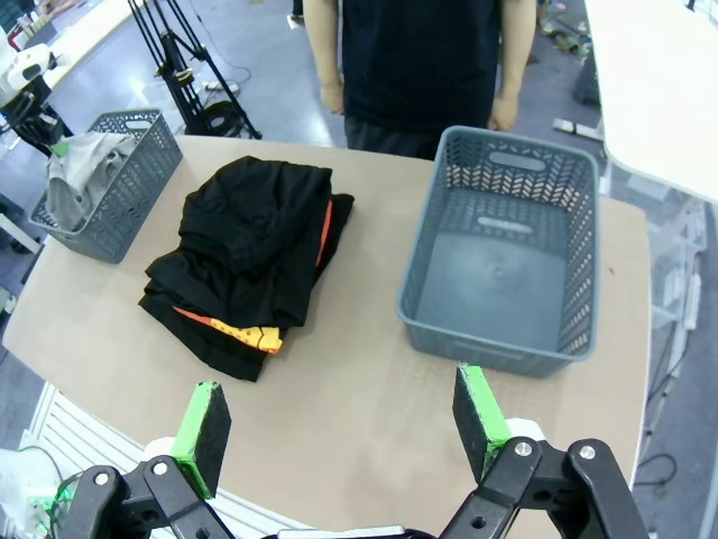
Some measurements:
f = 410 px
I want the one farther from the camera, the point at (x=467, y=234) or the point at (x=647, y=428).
the point at (x=647, y=428)
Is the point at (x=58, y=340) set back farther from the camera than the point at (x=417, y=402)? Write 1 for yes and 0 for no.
1
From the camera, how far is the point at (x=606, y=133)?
67.6 centimetres
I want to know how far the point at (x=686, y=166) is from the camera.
61.5 centimetres
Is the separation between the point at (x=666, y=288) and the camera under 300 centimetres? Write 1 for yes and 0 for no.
1
